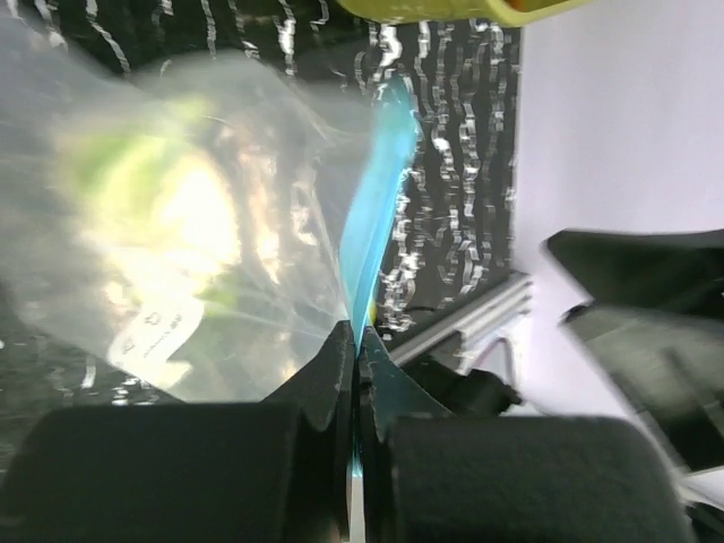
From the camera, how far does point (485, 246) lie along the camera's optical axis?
2.242 ft

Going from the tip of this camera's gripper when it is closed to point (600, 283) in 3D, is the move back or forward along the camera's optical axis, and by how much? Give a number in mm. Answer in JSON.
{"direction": "forward", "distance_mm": 66}

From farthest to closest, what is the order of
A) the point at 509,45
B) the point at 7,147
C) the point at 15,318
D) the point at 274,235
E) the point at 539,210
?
1. the point at 539,210
2. the point at 509,45
3. the point at 274,235
4. the point at 15,318
5. the point at 7,147

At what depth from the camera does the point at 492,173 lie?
642 millimetres

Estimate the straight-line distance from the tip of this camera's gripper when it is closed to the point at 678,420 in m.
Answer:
0.136

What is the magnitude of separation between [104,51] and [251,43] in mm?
112

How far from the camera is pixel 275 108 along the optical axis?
0.390 meters

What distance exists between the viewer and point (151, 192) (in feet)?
1.104

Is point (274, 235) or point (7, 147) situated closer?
point (7, 147)

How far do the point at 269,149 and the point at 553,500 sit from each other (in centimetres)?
39.7

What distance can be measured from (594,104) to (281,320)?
1.776ft

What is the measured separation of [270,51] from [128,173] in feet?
0.513

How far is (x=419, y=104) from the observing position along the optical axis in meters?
0.504

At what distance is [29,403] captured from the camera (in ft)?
1.054

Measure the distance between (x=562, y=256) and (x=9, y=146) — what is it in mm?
334

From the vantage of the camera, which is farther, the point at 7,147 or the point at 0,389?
the point at 0,389

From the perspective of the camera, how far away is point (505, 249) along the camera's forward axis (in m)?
0.724

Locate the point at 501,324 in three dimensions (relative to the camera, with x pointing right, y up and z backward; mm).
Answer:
(246, -86, -784)

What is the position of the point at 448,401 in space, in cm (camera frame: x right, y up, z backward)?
(11.0, -16.2, -57.0)

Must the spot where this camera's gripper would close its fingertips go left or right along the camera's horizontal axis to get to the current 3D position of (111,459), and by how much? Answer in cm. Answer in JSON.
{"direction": "left", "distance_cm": 1.7}

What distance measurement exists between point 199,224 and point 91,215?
7.9cm

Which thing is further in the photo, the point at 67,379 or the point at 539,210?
the point at 539,210

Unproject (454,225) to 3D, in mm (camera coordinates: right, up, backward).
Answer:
(125, 69, -611)

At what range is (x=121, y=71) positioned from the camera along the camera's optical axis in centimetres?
30.4

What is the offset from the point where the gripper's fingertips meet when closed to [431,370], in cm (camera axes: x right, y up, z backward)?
(9.7, -11.4, -47.2)

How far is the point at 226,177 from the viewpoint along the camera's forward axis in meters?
0.372

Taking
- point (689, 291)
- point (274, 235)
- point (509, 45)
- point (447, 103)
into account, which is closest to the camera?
point (689, 291)
